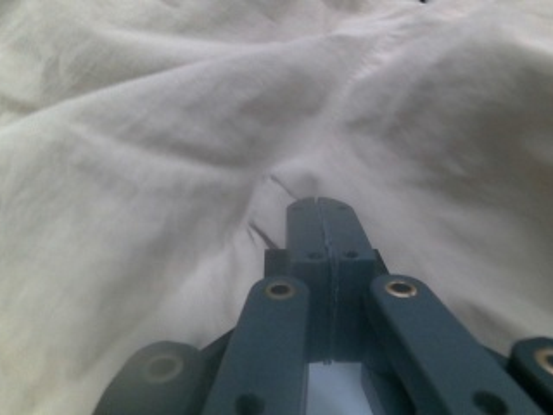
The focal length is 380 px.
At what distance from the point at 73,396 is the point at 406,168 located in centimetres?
12.2

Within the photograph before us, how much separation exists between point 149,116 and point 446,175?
119 millimetres

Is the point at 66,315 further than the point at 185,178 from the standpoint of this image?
No

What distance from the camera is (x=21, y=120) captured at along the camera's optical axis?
166mm

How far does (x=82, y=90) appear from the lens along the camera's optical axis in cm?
17.2

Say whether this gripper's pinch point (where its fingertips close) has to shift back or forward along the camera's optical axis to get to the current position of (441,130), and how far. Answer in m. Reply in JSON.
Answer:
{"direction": "forward", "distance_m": 0.025}

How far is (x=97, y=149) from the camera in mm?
148

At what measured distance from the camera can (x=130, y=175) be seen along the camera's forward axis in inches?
5.49

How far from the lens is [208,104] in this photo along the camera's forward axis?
0.161m

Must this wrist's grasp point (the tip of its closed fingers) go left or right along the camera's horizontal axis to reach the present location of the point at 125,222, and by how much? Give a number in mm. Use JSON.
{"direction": "left", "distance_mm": 60}

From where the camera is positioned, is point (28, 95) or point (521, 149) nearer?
point (521, 149)

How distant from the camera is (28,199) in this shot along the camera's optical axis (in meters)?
0.130

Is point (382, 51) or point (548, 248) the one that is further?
point (382, 51)

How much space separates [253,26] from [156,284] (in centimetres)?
13.5

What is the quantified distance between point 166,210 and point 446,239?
91 millimetres

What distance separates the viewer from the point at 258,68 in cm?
16.6

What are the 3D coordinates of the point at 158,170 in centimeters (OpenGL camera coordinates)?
(-4.5, 1.4, -14.3)

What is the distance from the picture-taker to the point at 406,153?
5.46 inches

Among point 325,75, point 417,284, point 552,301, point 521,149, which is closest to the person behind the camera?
point 417,284

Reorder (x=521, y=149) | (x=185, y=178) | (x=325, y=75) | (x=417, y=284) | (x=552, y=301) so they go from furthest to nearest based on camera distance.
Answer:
(x=325, y=75)
(x=185, y=178)
(x=521, y=149)
(x=552, y=301)
(x=417, y=284)

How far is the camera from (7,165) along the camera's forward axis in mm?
140

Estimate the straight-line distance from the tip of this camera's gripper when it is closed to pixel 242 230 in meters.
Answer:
0.030

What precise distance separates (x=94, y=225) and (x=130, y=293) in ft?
0.091

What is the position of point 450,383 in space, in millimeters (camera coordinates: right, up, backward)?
(23, -23, -50)

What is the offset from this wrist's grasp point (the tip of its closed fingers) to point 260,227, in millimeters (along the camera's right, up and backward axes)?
(-16, 0, -18)

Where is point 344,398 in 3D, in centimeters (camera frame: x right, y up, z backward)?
(1.6, -4.4, -8.5)

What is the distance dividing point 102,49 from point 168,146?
0.224 ft
